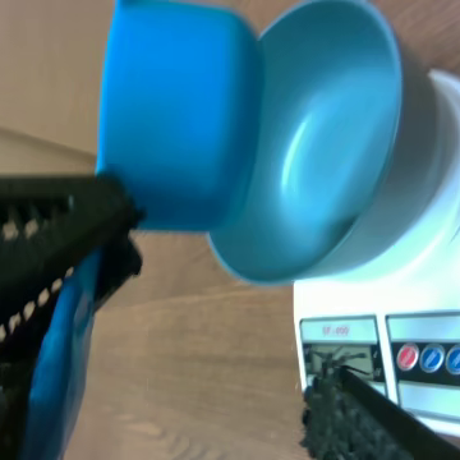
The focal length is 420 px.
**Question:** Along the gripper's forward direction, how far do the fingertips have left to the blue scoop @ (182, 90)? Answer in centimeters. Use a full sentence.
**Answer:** In the pointing direction, the distance still to close between the jaws and the blue scoop @ (182, 90) is 4.3 centimeters.

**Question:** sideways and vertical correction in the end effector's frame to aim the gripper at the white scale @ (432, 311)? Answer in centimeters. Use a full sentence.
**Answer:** To line the gripper up with the white scale @ (432, 311) in its own frame, it should move 13.4 centimeters right and 6.3 centimeters down.

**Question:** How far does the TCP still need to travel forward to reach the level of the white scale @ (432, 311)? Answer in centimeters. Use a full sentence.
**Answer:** The white scale @ (432, 311) lies ahead of the gripper tips, along the gripper axis, by 11.5 centimeters.

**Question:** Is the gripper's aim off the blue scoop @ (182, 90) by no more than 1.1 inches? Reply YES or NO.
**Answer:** NO

